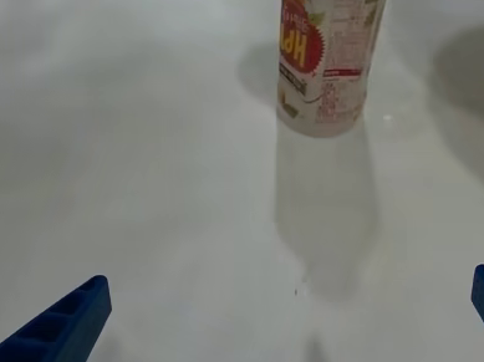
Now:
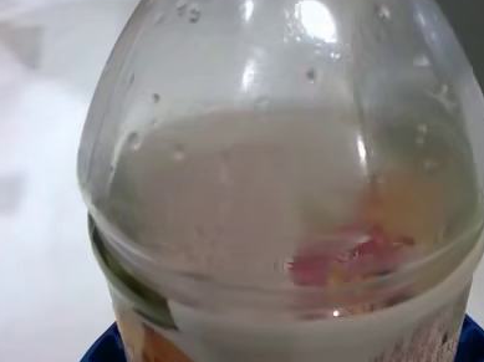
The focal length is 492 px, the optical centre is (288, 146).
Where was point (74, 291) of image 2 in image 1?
[202, 20]
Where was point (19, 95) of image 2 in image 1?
out of view
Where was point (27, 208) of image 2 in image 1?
out of view
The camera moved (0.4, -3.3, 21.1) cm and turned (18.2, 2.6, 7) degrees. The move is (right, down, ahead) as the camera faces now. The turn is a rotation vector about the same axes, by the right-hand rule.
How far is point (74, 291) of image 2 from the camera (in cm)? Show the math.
In image 1: (202, 20)
Lens distortion: small
Corrected for the turn = (202, 20) rotated by (-18.2, -2.6, -7) degrees = (176, 191)
Disparity in x = 176 - 74 = 102 px
Pixels from centre = 176 - 288 = -112 px
Depth = (focal length * move right - pixels from centre * move ahead) / disparity = (492 * 0.4 - (-112) * 21.1) / 102 = (196.8 - (-2363.2)) / 102 = 2560 / 102 = 25.1 cm
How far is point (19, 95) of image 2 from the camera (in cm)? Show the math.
In image 1: out of view, so can't triangulate
Depth by eye ~ 41.2 cm
